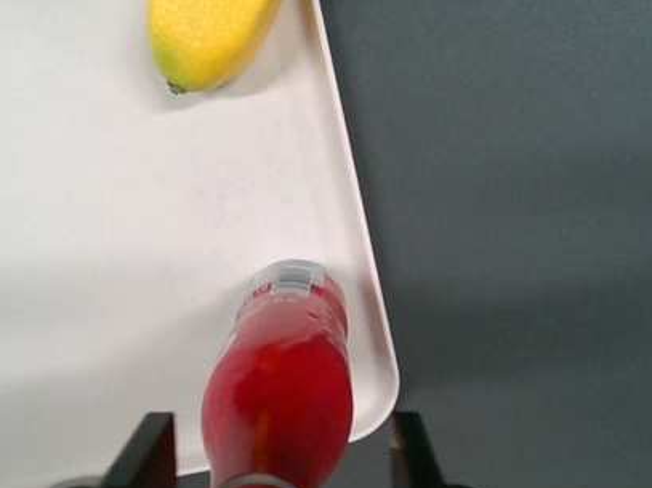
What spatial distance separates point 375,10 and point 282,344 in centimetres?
16.7

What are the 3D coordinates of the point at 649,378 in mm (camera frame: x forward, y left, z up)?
(322, -167, -70)

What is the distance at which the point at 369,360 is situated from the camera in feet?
1.042

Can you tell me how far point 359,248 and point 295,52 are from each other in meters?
0.100

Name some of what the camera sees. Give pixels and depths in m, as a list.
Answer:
- coke bottle [274,405]: 0.183 m

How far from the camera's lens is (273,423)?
177mm

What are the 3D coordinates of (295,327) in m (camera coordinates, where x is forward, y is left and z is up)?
(0.220, 0.011, -0.030)

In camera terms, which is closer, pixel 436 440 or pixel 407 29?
pixel 407 29

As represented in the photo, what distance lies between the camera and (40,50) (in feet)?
0.937

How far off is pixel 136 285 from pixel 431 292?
0.148m

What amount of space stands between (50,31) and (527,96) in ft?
0.747

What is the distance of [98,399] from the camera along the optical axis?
1.049ft

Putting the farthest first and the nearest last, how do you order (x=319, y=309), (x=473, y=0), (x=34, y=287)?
(x=34, y=287) → (x=473, y=0) → (x=319, y=309)

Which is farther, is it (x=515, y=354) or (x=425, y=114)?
(x=515, y=354)

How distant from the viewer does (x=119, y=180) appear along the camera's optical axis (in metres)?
0.298

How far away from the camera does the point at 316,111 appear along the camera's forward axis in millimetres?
294

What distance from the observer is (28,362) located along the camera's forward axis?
316mm

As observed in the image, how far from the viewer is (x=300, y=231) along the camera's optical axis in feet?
1.000
